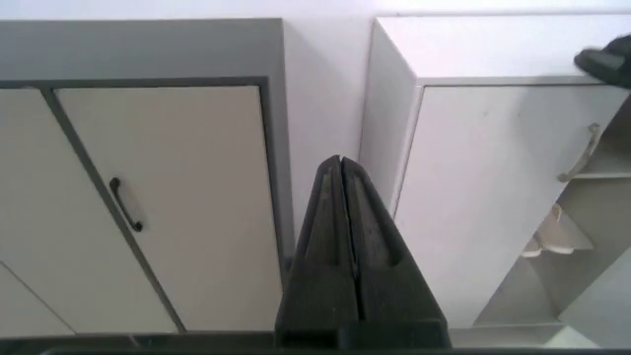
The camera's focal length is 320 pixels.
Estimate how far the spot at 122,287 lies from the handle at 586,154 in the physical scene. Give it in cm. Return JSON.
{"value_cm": 73.6}

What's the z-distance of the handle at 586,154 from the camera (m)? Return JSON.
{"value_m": 0.393}

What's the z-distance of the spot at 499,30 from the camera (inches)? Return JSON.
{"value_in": 18.5}

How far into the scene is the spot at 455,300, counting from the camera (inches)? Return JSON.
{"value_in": 25.0}

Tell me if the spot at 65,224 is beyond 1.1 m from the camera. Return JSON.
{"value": false}

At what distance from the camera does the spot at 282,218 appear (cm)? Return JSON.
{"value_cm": 49.0}

